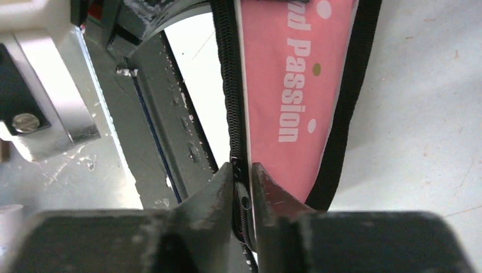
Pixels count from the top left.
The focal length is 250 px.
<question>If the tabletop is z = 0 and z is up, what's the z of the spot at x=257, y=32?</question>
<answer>11.7cm</answer>
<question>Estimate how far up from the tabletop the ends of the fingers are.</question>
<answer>11.2cm</answer>
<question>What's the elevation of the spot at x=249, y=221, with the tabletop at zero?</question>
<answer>12.0cm</answer>
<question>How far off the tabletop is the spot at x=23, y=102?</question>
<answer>20.8cm</answer>
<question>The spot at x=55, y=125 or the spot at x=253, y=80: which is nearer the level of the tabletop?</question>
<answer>the spot at x=253, y=80</answer>
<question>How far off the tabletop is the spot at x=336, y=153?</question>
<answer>3.7cm</answer>
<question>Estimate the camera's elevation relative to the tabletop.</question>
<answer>25.0cm</answer>
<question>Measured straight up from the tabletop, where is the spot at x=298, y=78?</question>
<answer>8.8cm</answer>
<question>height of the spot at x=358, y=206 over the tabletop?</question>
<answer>0.0cm</answer>
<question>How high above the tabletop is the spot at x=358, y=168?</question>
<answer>0.0cm</answer>
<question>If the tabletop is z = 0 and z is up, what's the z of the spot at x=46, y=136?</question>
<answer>20.2cm</answer>
